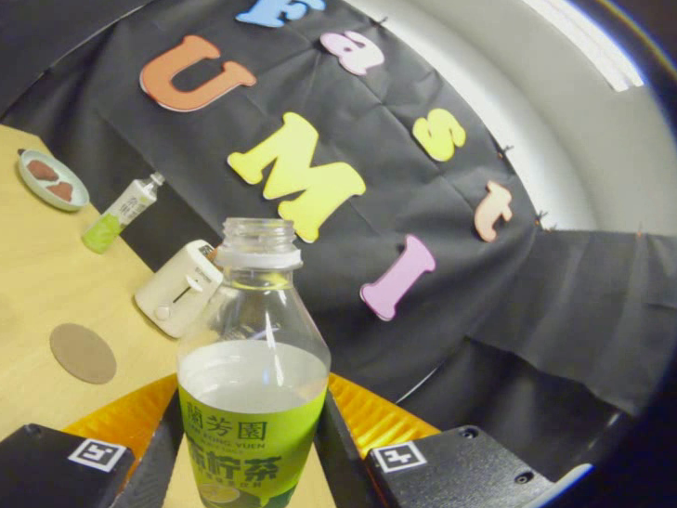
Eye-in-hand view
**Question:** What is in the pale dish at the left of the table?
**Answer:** Reddish-brown items.

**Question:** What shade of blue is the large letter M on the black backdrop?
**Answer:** The letter M is not blue; it is yellow.

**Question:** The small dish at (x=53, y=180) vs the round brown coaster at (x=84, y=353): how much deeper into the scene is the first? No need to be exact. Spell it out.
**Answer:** thirteen centimetres

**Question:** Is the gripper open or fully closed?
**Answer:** The gripper is open, with its fingers apart on either side of a bottle.

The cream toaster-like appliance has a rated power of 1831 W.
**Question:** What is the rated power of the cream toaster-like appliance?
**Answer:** 1831 W.

